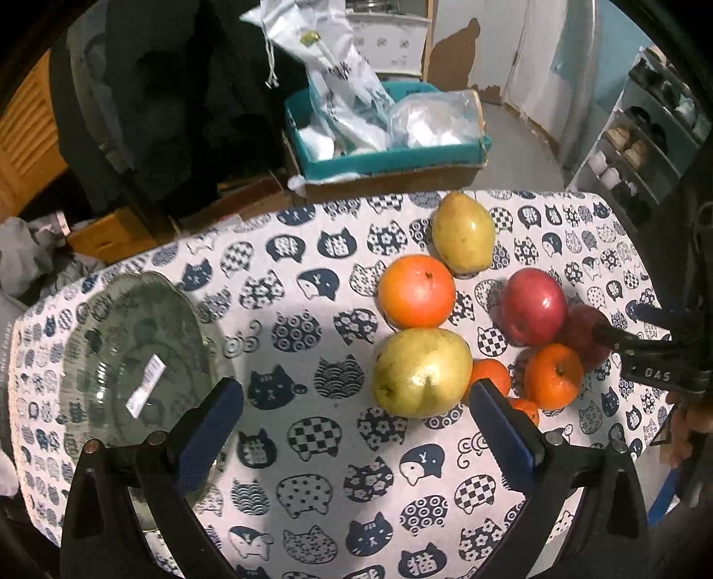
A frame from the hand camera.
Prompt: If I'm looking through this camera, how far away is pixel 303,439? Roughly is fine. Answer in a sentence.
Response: From the viewpoint of this photo, pixel 303,439 is 19 centimetres away.

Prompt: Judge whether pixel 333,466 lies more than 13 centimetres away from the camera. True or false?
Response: True.

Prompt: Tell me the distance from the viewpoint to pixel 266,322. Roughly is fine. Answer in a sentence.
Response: Along the camera's viewing axis, pixel 266,322 is 22 centimetres out.

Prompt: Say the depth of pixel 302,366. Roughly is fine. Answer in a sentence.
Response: Relative to the camera, pixel 302,366 sits at a depth of 21 centimetres.

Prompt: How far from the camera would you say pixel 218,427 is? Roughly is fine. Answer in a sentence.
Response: The distance from the camera to pixel 218,427 is 8 centimetres.

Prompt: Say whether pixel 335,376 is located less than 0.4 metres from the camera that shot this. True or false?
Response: True.

